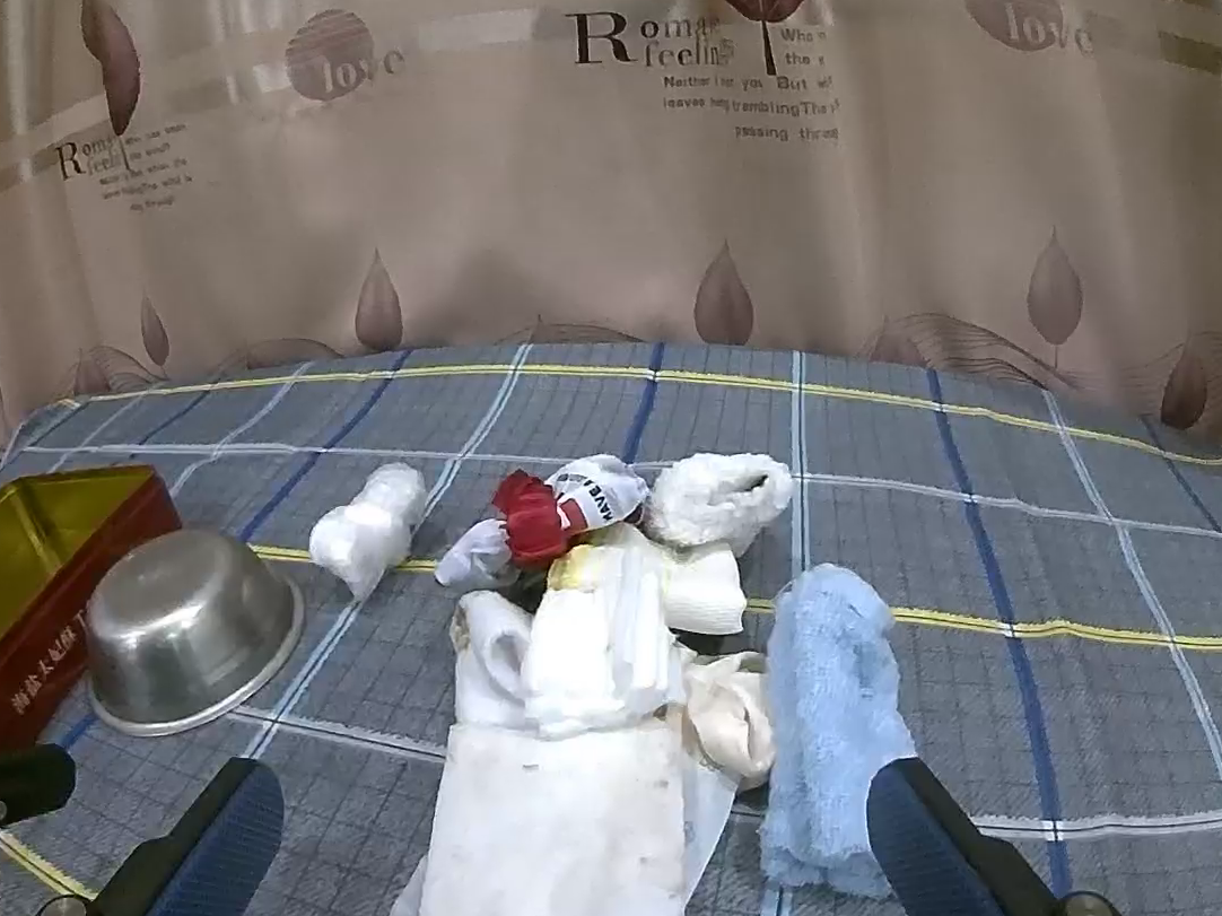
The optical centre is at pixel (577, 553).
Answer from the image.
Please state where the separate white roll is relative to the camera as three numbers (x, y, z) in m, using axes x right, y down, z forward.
(-0.098, -0.009, 0.323)
